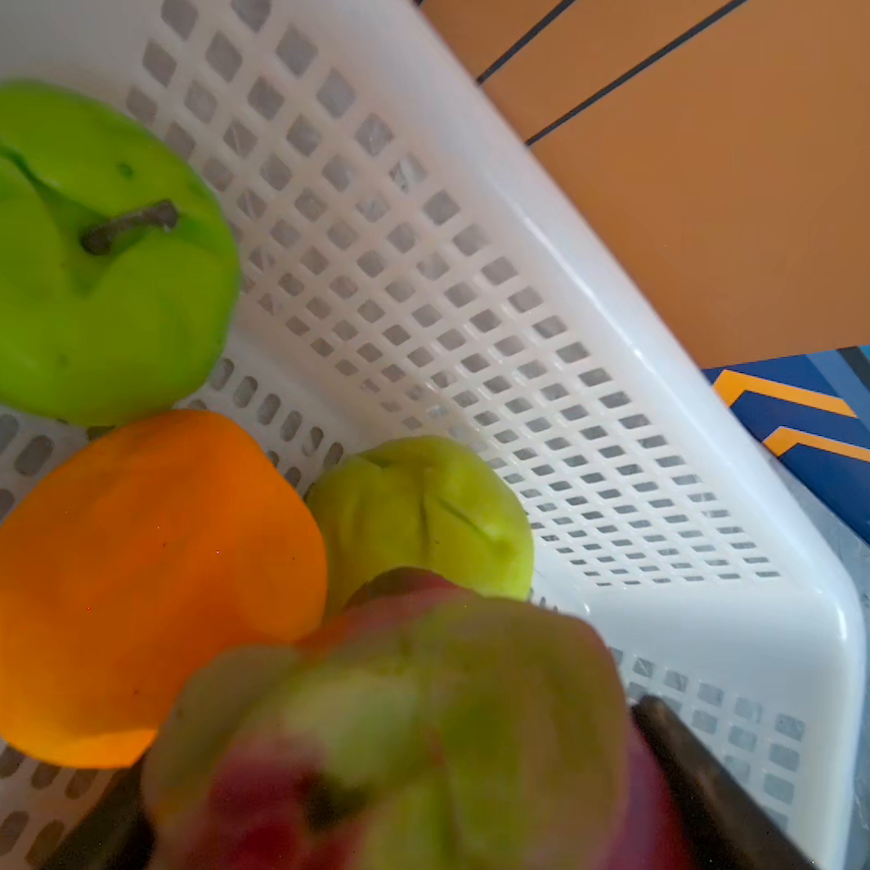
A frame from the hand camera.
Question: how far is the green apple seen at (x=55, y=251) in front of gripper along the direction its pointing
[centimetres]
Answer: 4.5 centimetres.

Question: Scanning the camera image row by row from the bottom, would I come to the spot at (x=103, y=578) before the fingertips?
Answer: No.

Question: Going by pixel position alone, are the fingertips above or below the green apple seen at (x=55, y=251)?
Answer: Below.

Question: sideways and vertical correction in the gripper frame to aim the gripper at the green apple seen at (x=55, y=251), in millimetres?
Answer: 72 millimetres left, 67 millimetres up.

